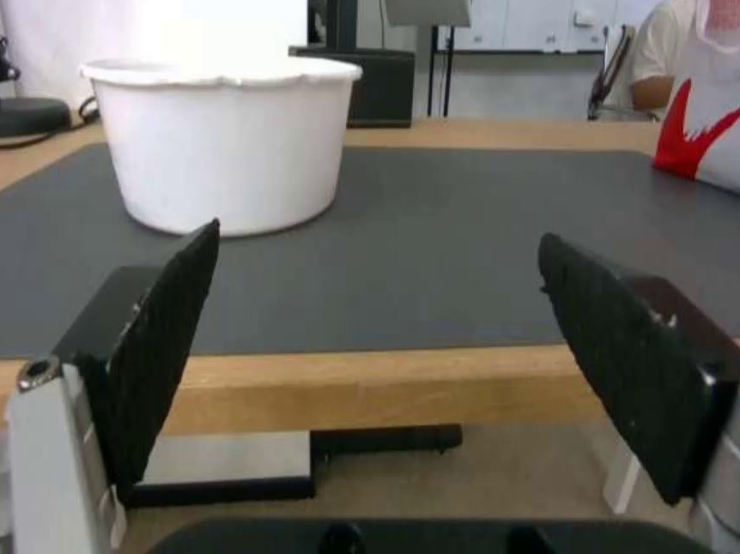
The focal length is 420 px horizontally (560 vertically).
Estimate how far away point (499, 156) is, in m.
0.574
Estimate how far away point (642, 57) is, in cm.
185.1
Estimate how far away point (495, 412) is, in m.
0.225
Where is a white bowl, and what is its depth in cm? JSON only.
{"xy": [233, 143], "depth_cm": 29.4}
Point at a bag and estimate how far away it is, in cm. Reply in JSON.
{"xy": [707, 143], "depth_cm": 46.5}
